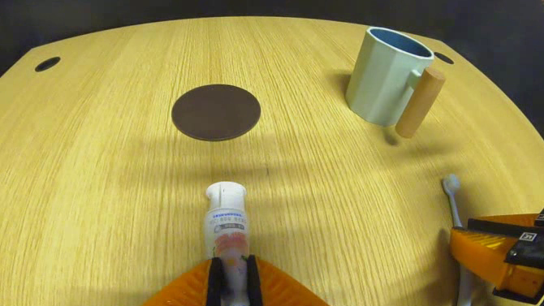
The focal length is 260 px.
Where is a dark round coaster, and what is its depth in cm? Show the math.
Location: (218, 109)
Endpoints: (171, 112), (260, 112)
Span in pixels = 260 - 171 = 89 px
Physical span ~ 9.7 cm
Distance from the camera = focal length * physical span / span in pixels = 260 * 9.7 / 89 = 28.3 cm
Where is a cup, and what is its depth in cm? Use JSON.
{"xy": [394, 58], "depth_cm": 20.1}
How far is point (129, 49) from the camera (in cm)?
39.5
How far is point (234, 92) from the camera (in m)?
0.303
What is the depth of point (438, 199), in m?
0.202
